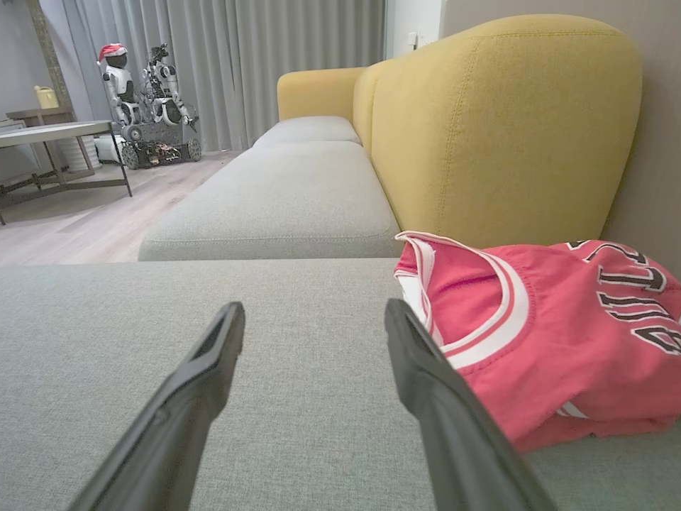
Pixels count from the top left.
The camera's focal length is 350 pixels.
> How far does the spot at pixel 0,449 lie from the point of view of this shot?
21.8 cm
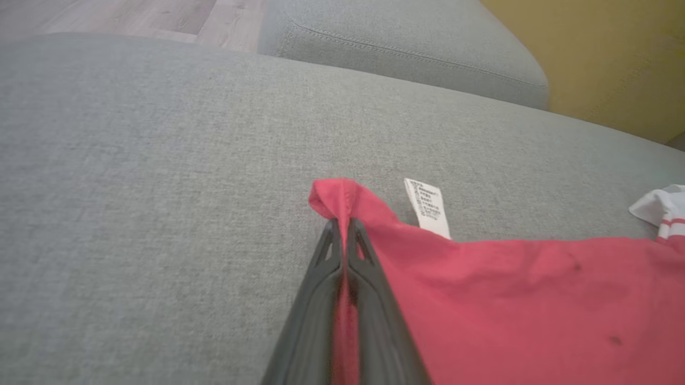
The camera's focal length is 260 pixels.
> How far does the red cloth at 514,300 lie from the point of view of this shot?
12.5 cm
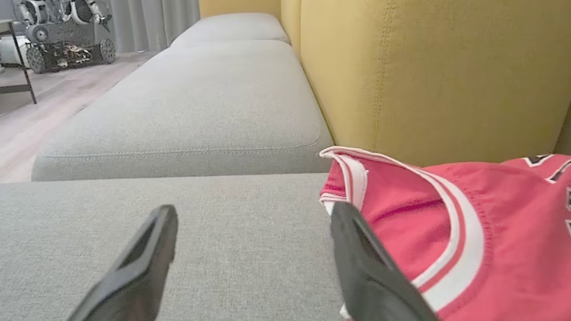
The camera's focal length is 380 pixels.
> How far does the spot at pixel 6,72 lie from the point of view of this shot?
304.1 cm
